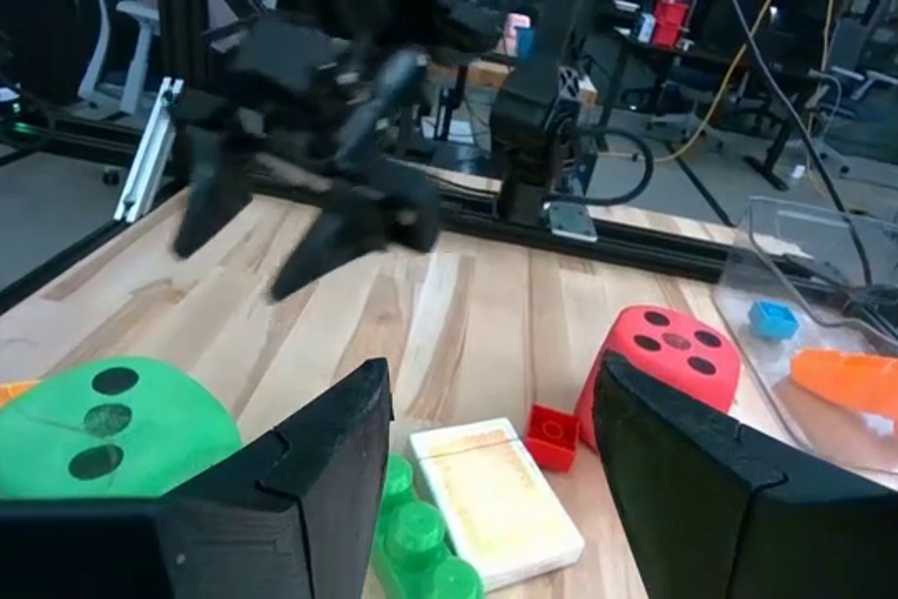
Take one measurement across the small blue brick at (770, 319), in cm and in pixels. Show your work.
Real span ≈ 3.8 cm
Opposite edges: (750, 319), (795, 319)
Span in the image = 795 - 750 = 45 px
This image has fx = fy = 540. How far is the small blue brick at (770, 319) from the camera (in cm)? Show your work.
Depth = focal length · real span / span in the image = 540 · 3.8 / 45 = 45.6 cm
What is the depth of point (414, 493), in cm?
29.7
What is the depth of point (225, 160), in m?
0.333
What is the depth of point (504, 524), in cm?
27.9
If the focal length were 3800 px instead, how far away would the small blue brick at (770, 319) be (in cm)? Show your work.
Depth = focal length · real span / span in the image = 3800 · 3.8 / 45 = 320.9 cm
